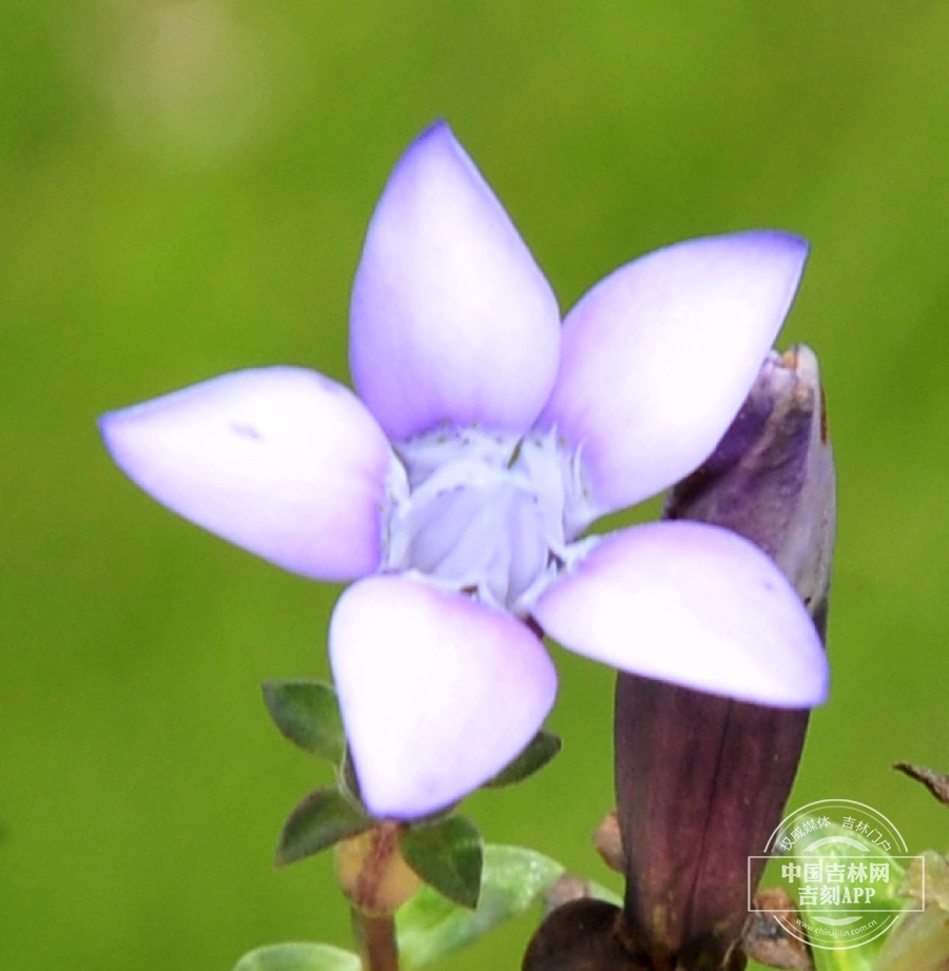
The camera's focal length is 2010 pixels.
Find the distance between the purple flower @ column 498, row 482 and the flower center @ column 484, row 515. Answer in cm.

0.1 cm

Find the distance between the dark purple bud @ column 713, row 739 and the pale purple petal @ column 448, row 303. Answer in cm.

1.3 cm

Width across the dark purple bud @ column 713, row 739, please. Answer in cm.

0.5 cm

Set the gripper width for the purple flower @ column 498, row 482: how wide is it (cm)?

1.6 cm

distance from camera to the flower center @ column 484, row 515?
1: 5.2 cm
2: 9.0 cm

1

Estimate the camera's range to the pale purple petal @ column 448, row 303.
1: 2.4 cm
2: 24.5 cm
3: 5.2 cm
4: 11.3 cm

3

